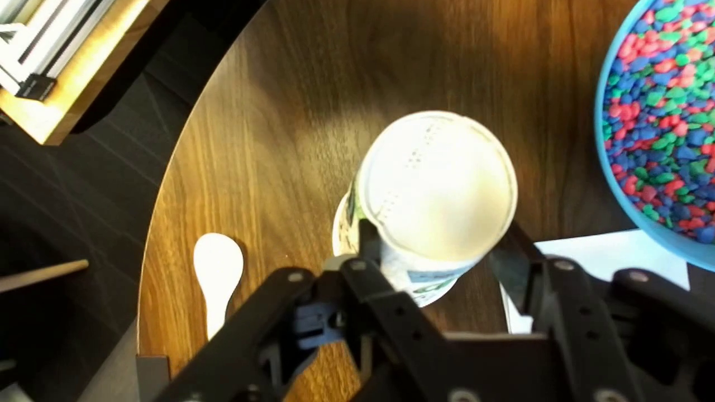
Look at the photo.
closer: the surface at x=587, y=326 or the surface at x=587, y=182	the surface at x=587, y=326
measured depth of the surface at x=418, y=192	6.2 in
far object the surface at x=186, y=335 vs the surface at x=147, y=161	the surface at x=147, y=161
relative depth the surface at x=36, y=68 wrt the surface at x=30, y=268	-40.5 in
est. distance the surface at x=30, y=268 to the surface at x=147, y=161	25.3 in
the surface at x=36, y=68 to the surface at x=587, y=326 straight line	25.4 in
